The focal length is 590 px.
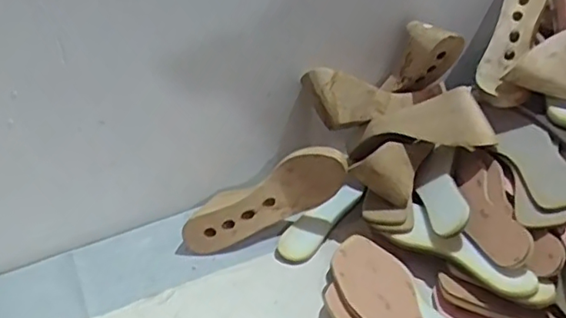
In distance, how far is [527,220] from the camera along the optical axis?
68.4cm

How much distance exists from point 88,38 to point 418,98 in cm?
43.4

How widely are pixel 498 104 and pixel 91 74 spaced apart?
1.691ft

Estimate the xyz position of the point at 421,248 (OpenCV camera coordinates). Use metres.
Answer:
(0.175, 0.113, 0.747)

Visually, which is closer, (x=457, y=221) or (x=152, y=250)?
(x=457, y=221)

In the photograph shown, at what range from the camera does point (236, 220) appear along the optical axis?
2.617 feet

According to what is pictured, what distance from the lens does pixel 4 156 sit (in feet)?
2.257

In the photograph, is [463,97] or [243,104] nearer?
[463,97]

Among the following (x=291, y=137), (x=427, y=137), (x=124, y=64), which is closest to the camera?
(x=124, y=64)

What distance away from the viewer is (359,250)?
2.449ft

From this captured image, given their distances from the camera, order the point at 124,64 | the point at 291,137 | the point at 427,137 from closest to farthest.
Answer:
the point at 124,64, the point at 427,137, the point at 291,137

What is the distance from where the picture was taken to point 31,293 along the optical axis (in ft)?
2.441

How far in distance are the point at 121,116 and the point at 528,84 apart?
0.506 m

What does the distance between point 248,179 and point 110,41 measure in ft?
1.093

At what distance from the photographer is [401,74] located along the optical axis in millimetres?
837

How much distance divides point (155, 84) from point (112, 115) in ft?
0.220

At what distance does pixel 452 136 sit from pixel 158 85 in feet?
1.265

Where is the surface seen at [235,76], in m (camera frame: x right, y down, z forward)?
(-0.063, -0.111, 0.794)

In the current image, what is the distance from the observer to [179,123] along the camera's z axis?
80.5 cm

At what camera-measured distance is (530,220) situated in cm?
68.3

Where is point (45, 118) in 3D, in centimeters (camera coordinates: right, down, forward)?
(-27.5, -4.7, 68.5)

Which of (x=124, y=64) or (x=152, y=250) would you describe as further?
(x=152, y=250)

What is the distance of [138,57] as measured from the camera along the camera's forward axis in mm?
708
